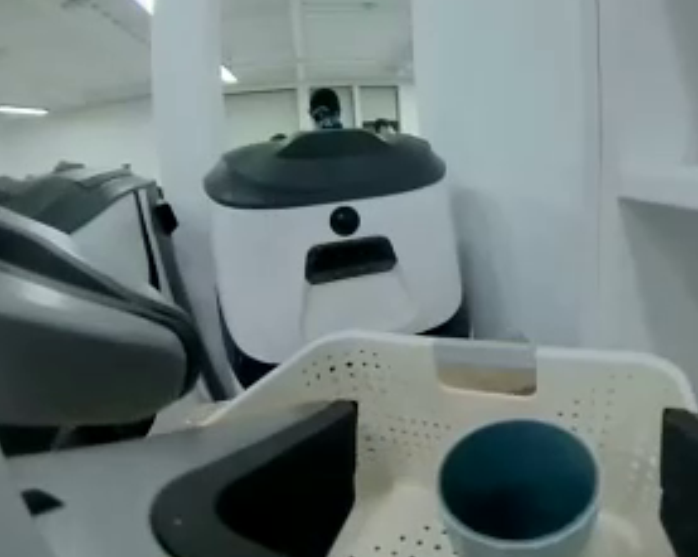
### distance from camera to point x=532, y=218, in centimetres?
Around 70.7 centimetres

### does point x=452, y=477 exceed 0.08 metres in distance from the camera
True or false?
True

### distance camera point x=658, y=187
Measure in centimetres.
Around 13.9 centimetres

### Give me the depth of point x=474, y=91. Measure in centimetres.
Around 86.3 centimetres

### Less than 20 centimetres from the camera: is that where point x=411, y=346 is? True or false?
False

